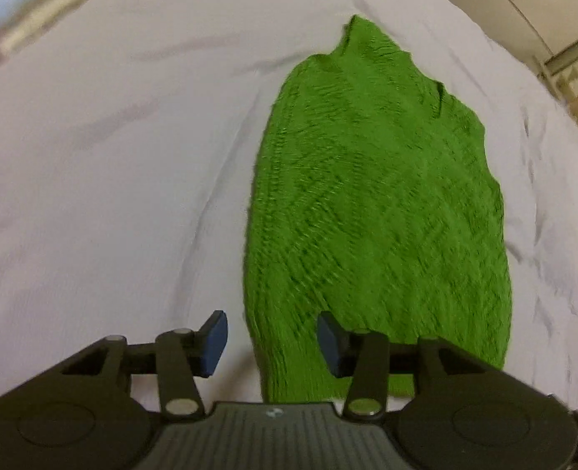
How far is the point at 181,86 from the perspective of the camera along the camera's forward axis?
0.24 metres

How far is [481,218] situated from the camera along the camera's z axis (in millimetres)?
400

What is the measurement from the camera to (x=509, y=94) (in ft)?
2.42

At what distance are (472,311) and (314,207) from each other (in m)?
0.23

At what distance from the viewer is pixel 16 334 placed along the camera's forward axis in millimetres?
134

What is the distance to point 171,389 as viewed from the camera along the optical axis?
6.4 cm

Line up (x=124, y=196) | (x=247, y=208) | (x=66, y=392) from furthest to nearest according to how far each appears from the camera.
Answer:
(x=247, y=208) > (x=124, y=196) > (x=66, y=392)

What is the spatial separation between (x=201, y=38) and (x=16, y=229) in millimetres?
258

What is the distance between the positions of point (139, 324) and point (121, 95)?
0.19 meters

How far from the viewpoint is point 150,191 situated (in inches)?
8.18

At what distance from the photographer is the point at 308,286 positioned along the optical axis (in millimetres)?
226

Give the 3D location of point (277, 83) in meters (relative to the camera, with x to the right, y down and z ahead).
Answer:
(-0.011, -0.161, 0.301)

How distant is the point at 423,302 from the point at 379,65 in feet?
1.08

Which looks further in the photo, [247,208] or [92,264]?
[247,208]

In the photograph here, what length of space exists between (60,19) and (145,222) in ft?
0.86

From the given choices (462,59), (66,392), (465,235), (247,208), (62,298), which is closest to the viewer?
(66,392)

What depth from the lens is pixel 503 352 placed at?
1.065 feet

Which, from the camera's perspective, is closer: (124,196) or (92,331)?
(92,331)

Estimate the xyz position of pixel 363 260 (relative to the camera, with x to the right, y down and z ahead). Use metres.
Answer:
(0.062, 0.021, 0.252)

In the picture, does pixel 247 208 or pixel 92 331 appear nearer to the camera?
pixel 92 331

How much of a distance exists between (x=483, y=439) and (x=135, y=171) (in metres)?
0.24

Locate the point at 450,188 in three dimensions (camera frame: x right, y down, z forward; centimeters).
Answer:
(21.7, -6.3, 37.2)

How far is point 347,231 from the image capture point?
254mm
